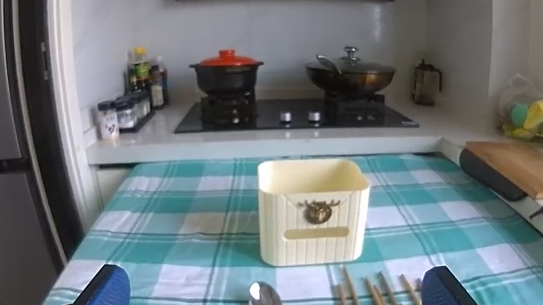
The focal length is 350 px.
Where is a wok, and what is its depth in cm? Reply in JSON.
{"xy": [350, 73], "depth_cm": 102.8}
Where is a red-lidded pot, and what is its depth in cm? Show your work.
Position in the image: (227, 73)
Edge pixels: (195, 74), (257, 71)
Size in the image = sqrt((257 - 195)**2 + (74 - 71)**2) = 62 px
Actual size ~ 20.2 cm
Distance = focal length * actual size / size in the image = 350 * 20.2 / 62 = 114.0 cm
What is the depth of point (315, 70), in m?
1.097
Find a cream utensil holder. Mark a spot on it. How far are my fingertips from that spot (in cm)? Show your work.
Where the fingertips would meet: at (272, 260), depth ~ 13.1 cm
Cream utensil holder: at (314, 211), depth ~ 48.2 cm
Forward = object depth - fingertip depth = 48.2 - 13.1 = 35.1 cm
Right of the fingertips ~ 5.7 cm
Down from the fingertips ~ 2.3 cm
Straight-line distance = sqrt(forward**2 + right**2 + down**2) = sqrt(35.1**2 + 5.7**2 + 2.3**2) = 35.6 cm
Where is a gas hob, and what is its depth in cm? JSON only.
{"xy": [294, 118], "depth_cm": 110.2}
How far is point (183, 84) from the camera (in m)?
1.400
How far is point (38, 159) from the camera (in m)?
0.807
